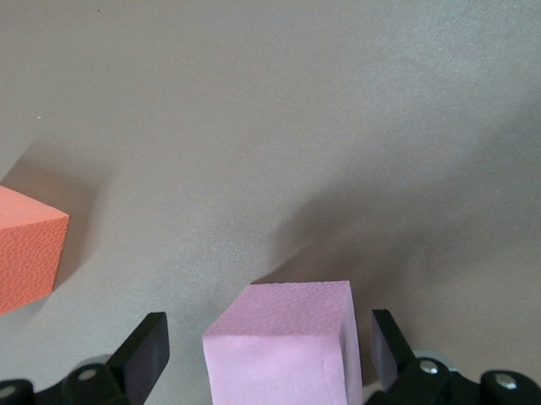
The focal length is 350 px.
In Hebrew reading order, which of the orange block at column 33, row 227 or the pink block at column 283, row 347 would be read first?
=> The pink block
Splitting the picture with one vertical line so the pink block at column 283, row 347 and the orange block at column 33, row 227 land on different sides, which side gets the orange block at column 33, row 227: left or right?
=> Left
